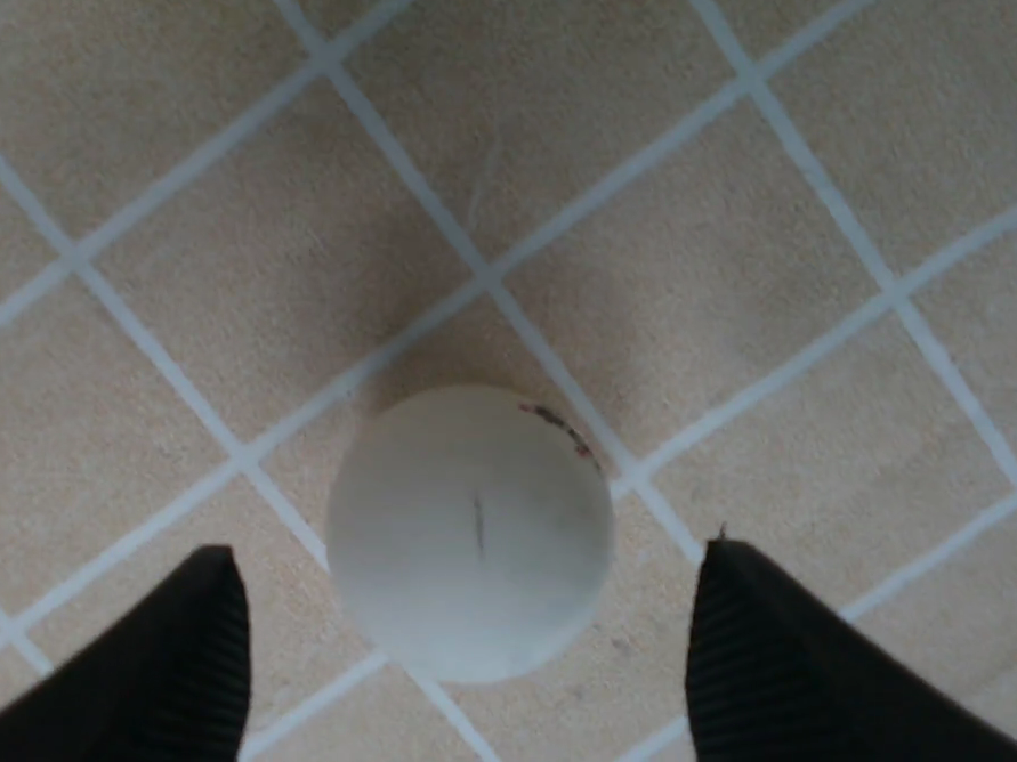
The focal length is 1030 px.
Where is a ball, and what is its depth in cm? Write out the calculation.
Position in the image: (469, 529)
Edges: (470, 386), (470, 682)
Apparent span = 682 - 386 = 296 px
Actual span ≈ 3.9 cm
Distance = focal length · actual span / apparent span = 1030 · 3.9 / 296 = 13.6 cm
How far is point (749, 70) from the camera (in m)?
0.151
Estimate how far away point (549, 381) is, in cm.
16.0
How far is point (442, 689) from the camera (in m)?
0.170
